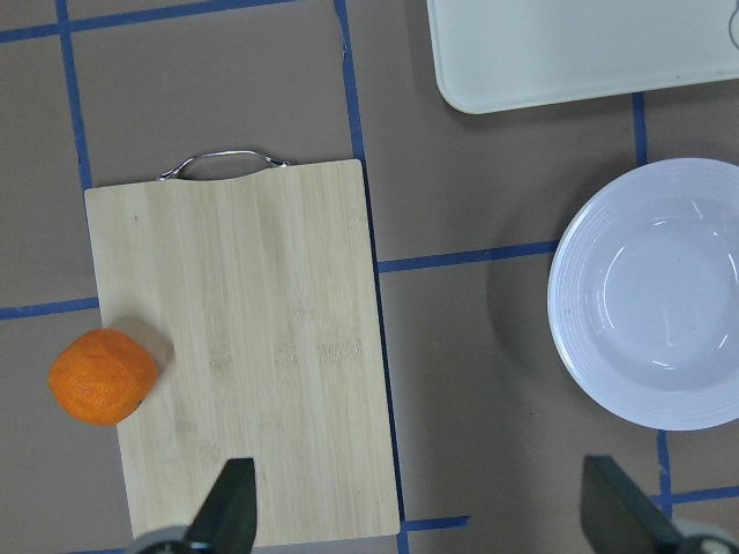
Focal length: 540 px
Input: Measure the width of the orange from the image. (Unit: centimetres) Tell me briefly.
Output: The real width of the orange is roughly 7.1 centimetres.
